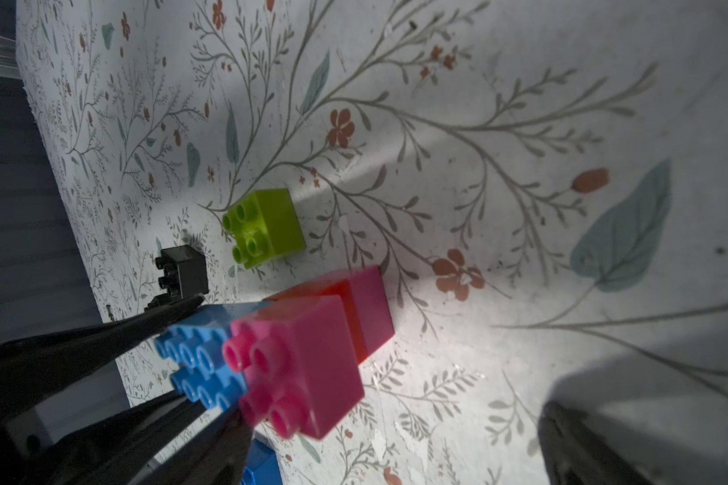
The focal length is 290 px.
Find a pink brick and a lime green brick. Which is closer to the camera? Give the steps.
Pink brick: pixel (290, 349), depth ≈ 7.6 cm
Lime green brick: pixel (261, 224), depth ≈ 13.9 cm
Comparison: 7.6 < 13.9
Closer: pink brick
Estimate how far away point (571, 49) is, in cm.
7.5
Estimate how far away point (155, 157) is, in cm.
24.4
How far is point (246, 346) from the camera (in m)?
0.08
